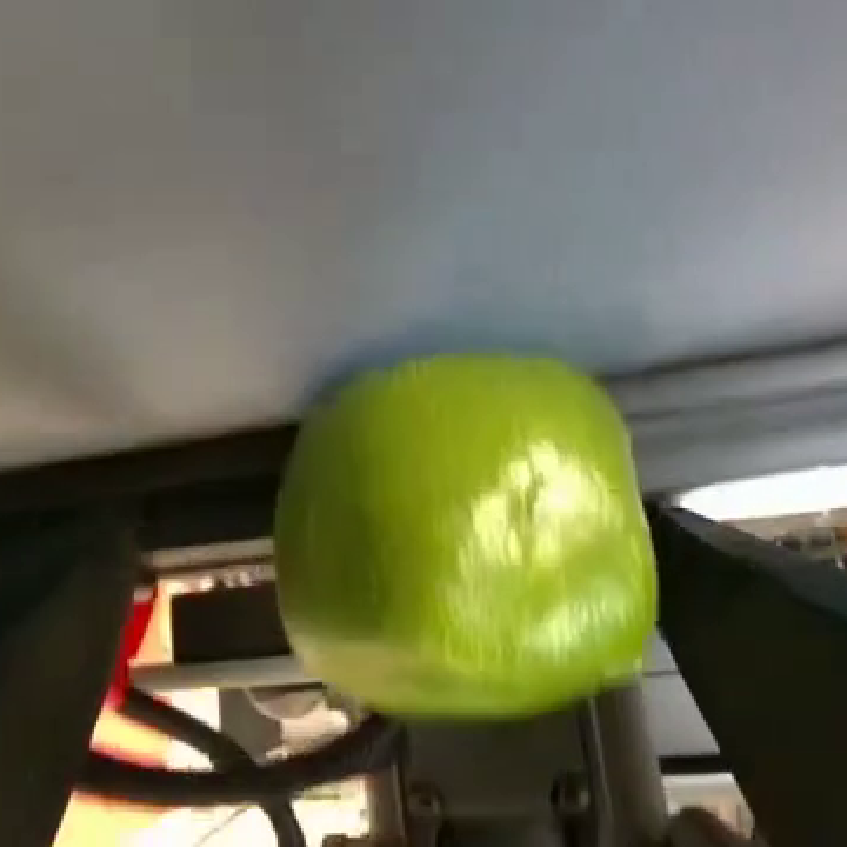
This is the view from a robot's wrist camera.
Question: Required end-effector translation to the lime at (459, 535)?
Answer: 0.3 cm right, 1.4 cm up, 1.9 cm back

